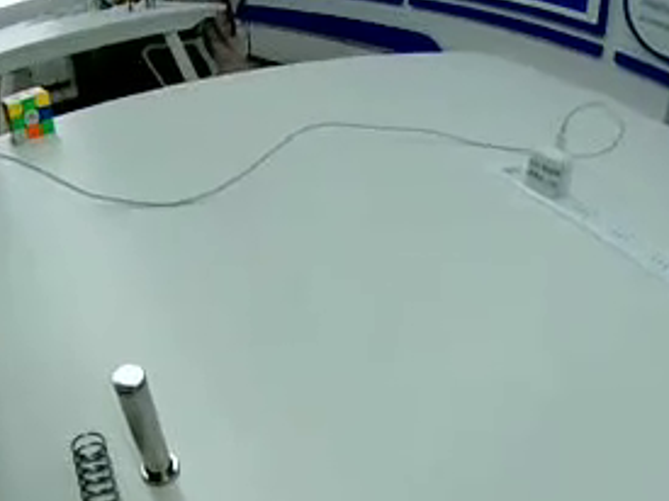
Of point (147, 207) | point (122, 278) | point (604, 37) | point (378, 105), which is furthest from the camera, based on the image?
point (604, 37)

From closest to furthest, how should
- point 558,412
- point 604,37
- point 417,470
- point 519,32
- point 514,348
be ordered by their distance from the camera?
1. point 417,470
2. point 558,412
3. point 514,348
4. point 604,37
5. point 519,32

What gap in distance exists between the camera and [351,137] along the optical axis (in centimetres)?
51.8

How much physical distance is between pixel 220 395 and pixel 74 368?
3.24 inches

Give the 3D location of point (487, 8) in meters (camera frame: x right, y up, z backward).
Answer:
(0.777, 1.224, -2.280)

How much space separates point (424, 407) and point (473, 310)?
0.084 metres

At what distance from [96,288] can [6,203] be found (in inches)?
7.95

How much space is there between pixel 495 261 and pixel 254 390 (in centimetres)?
19.1

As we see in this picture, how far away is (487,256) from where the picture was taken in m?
0.341

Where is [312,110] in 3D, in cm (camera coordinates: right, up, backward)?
(-2.3, 16.8, -59.7)

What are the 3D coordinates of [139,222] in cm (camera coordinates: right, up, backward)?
(-14.3, 2.4, -36.4)

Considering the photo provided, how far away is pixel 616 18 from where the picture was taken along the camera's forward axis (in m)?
1.761

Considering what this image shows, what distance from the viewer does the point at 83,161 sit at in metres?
0.476

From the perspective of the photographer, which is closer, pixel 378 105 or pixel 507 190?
pixel 507 190

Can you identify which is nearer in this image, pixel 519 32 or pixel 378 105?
pixel 378 105

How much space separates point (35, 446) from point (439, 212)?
0.315 metres

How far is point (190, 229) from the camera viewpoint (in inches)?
13.92

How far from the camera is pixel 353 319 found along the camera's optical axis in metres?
0.278

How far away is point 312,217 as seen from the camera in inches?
14.65

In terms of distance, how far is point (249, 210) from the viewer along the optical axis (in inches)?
14.89

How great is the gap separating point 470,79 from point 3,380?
795 mm

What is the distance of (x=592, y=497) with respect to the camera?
18.7 cm

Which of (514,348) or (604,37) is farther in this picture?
(604,37)
